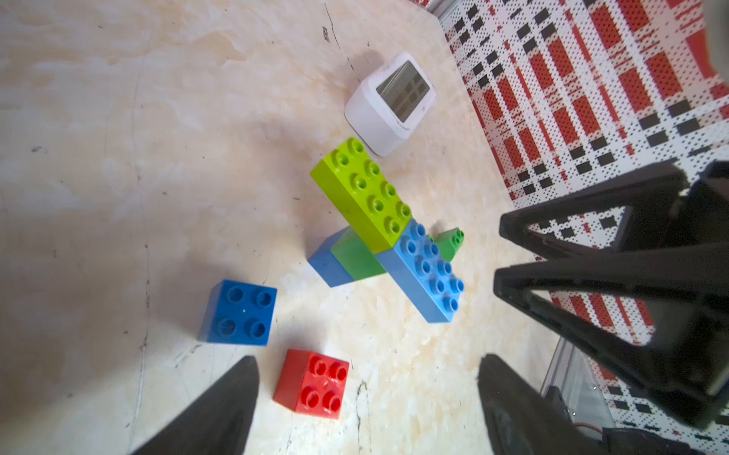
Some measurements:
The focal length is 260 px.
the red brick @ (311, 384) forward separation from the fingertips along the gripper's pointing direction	1.5 in
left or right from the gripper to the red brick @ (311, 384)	Left
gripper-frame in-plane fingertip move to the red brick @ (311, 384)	1.4 in to the left, 2.6 in down
